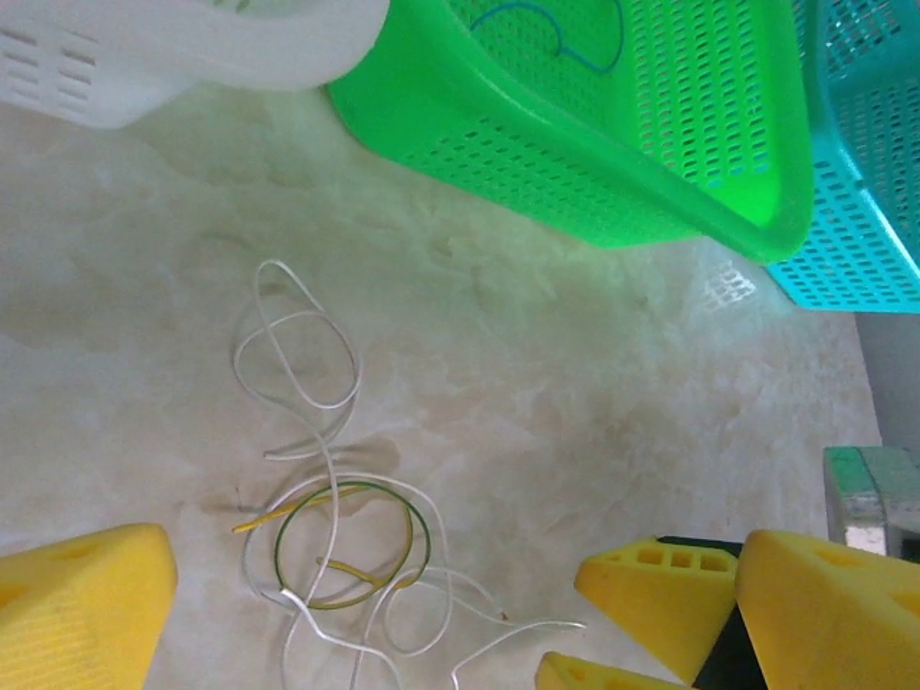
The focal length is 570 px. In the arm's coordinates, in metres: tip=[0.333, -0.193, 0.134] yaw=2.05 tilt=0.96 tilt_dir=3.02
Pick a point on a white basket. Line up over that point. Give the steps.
White basket: at (94, 63)
Where the gripper would land: (226, 534)
Gap right in the picture ≈ -0.062 m
Gap up in the picture ≈ 0.102 m
Picture right, in the arm's axes = (cos(yaw), sin(yaw)) = (cos(2.05), sin(2.05)) = (-0.461, 0.887)
Picture up, in the arm's axes = (-sin(yaw), cos(yaw)) = (-0.887, -0.461)
Move = gap right · picture right + gap up · picture up = -0.062 · (-0.461, 0.887) + 0.102 · (-0.887, -0.461) = (-0.062, -0.102) m
Target = tip + move = (0.333, -0.193) + (-0.062, -0.102) = (0.271, -0.295) m
Length of the move = √((-0.062)² + (-0.102)²) = 0.119 m
Lined up already (within 0.02 m)? 0.119 ≥ 0.02, so no
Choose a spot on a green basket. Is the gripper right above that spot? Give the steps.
Green basket: at (624, 122)
Where the gripper would land: (226, 534)
Gap right in the picture ≈ 0.209 m
Gap up in the picture ≈ 0.246 m
Picture right, in the arm's axes = (cos(yaw), sin(yaw)) = (cos(2.05), sin(2.05)) = (-0.461, 0.887)
Picture up, in the arm's axes = (-sin(yaw), cos(yaw)) = (-0.887, -0.461)
Move = gap right · picture right + gap up · picture up = 0.209 · (-0.461, 0.887) + 0.246 · (-0.887, -0.461) = (-0.315, 0.072) m
Target = tip + move = (0.333, -0.193) + (-0.315, 0.072) = (0.018, -0.121) m
Length of the move = √((-0.315)² + 0.072²) = 0.323 m
Lined up (within 0.02 m)? 0.323 ≥ 0.02, so no
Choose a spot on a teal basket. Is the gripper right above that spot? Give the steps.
Teal basket: at (857, 259)
Where the gripper would land: (226, 534)
Gap right in the picture ≈ 0.386 m
Gap up in the picture ≈ 0.183 m
Picture right, in the arm's axes = (cos(yaw), sin(yaw)) = (cos(2.05), sin(2.05)) = (-0.461, 0.887)
Picture up, in the arm's axes = (-sin(yaw), cos(yaw)) = (-0.887, -0.461)
Move = gap right · picture right + gap up · picture up = 0.386 · (-0.461, 0.887) + 0.183 · (-0.887, -0.461) = (-0.340, 0.258) m
Target = tip + move = (0.333, -0.193) + (-0.340, 0.258) = (-0.007, 0.065) m
Length of the move = √((-0.340)² + 0.258²) = 0.427 m
Lined up (within 0.02 m)? 0.427 ≥ 0.02, so no
